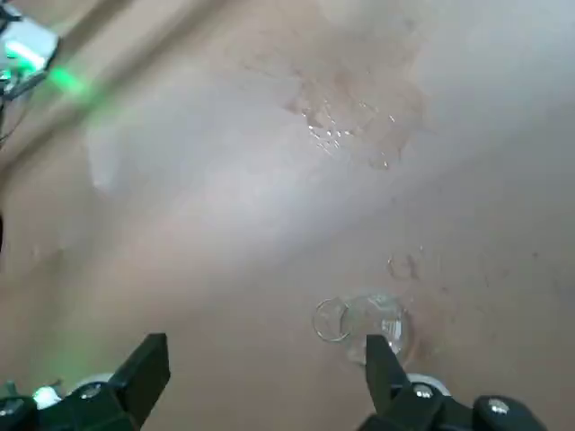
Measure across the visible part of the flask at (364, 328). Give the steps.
Physical size ≈ 11.7 cm
Edges: (315, 331), (412, 327)
Size in the image = √((412 − 315)² + (331 − 327)²) = 97 px
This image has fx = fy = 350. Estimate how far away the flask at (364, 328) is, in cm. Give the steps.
Depth = focal length × physical size / size in the image = 350 × 11.7 / 97 = 42.2 cm
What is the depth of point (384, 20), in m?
0.546
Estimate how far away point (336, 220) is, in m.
0.474
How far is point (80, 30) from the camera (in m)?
0.999
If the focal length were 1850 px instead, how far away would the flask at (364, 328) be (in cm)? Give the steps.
Depth = focal length × physical size / size in the image = 1850 × 11.7 / 97 = 223.1 cm
